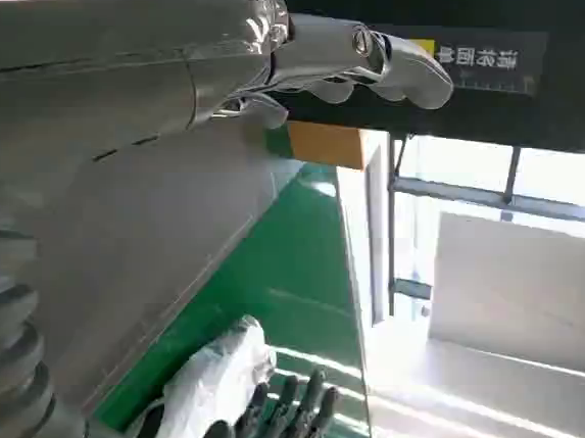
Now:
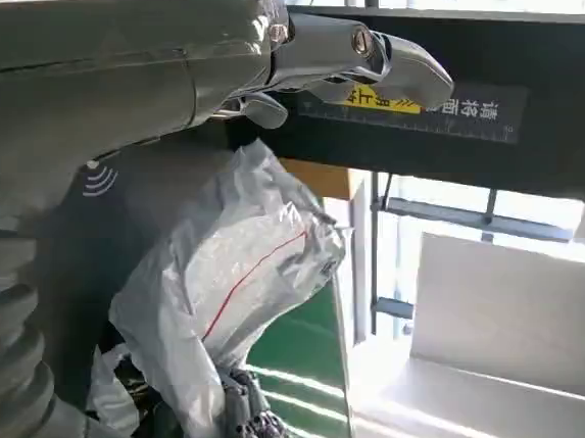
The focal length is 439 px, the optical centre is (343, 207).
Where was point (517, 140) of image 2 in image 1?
[537, 91]
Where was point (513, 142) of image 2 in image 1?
[533, 93]
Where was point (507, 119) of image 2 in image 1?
[527, 69]
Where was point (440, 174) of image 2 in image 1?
[456, 132]
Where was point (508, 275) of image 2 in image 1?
[528, 255]
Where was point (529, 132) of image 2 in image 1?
[551, 82]
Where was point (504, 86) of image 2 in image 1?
[524, 33]
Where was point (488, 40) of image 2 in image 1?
out of view
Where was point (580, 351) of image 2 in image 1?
out of view
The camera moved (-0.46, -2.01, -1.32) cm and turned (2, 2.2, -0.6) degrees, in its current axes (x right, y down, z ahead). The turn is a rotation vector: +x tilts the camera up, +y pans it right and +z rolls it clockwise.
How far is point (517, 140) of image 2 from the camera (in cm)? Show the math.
Same point in image 1: (537, 91)
Lens distortion: small
With the camera's turn undone = (537, 91) rotated by (-2, -2.2, 0.6) degrees = (517, 111)
Disparity in y = 111 − 140 = -29 px
Pixels from centre = 111 − 207 = -96 px
Depth = (focal length × move down − pixels from centre × move ahead) / disparity = (439 × (-2.01) − (-96) × (-1.32)) / (-29) = (-882.39 − 126.72) / (-29) = -1009.11 / (-29) = 34.8 cm
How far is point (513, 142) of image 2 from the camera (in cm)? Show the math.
Same point in image 1: (533, 93)
Lens distortion: small
With the camera's turn undone = (533, 93) rotated by (-2, -2.2, 0.6) degrees = (513, 113)
Disparity in y = 113 − 142 = -29 px
Pixels from centre = 113 − 207 = -94 px
Depth = (focal length × move down − pixels from centre × move ahead) / disparity = (439 × (-2.01) − (-94) × (-1.32)) / (-29) = (-882.39 − 124.08) / (-29) = -1006.47 / (-29) = 34.7 cm
